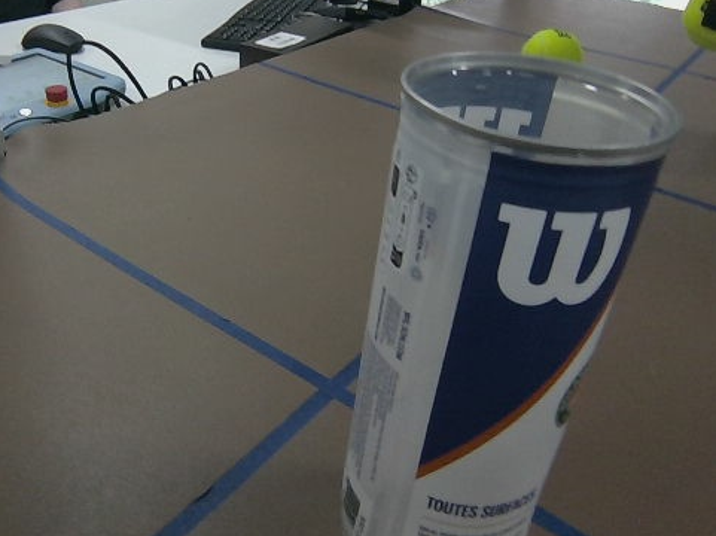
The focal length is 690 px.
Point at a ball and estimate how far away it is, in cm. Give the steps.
Location: (548, 43)
Edge pixels: (527, 40), (581, 47)
Span in the image = sqrt((581 - 527)^2 + (47 - 40)^2) = 54 px
Physical span ≈ 6.1 cm
Distance = focal length * physical span / span in the image = 690 * 6.1 / 54 = 77.9 cm
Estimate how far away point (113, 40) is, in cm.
126.6
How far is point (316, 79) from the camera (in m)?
0.818
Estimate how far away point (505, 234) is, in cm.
18.4
